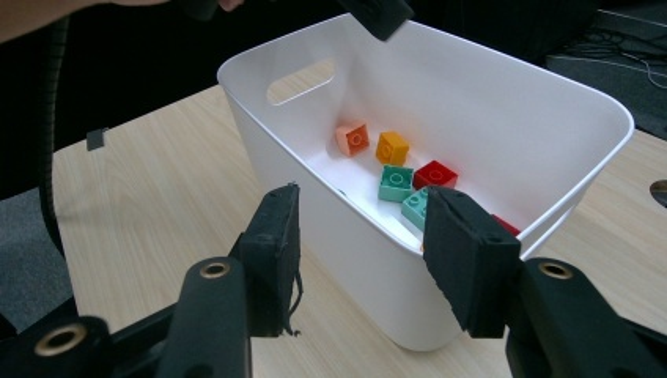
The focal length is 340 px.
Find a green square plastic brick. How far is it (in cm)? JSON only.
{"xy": [395, 191], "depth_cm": 34.0}
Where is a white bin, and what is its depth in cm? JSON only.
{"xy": [519, 128], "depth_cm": 27.2}
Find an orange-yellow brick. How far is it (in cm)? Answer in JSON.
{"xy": [392, 145], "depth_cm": 36.7}
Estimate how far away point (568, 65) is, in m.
1.661
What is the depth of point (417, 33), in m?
0.303
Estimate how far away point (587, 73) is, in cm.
161.0
